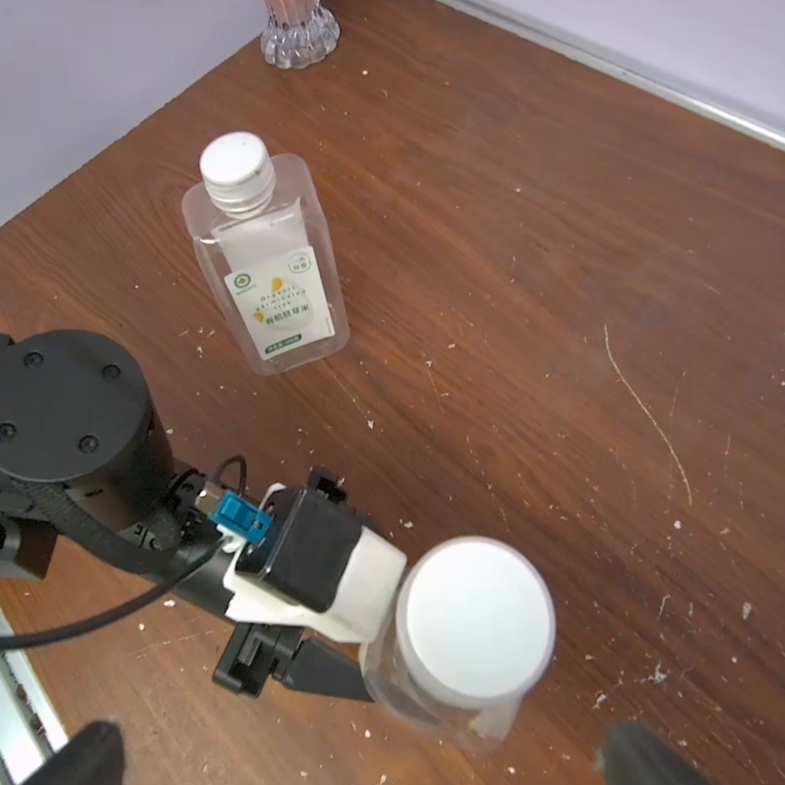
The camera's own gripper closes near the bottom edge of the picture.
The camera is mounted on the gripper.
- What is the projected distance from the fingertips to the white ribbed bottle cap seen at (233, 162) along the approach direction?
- about 27.6 cm
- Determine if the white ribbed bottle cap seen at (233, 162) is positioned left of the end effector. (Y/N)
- Y
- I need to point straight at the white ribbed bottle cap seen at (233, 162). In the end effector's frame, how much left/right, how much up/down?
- left 6.4 cm and up 9.1 cm
